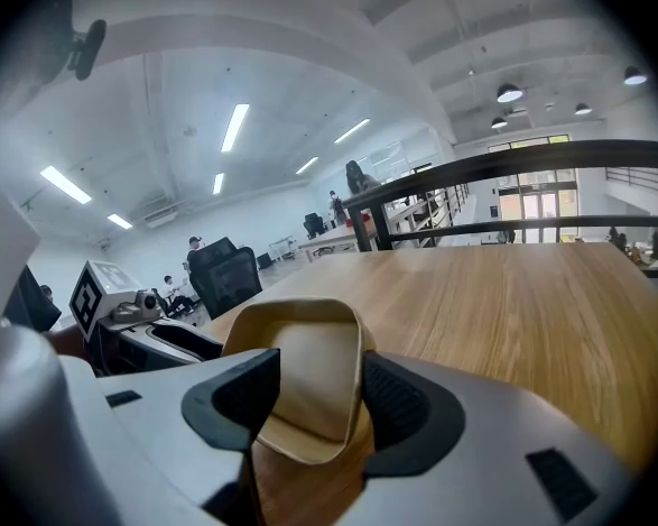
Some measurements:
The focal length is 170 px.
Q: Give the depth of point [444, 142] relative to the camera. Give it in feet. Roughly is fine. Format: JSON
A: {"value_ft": 13}
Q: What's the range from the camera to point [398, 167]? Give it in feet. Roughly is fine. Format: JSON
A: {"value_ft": 15}
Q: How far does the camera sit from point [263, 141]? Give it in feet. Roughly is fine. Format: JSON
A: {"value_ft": 13}
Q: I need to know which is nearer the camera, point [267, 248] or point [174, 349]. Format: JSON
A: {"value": "point [174, 349]"}
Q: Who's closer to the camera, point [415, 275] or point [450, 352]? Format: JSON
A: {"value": "point [450, 352]"}
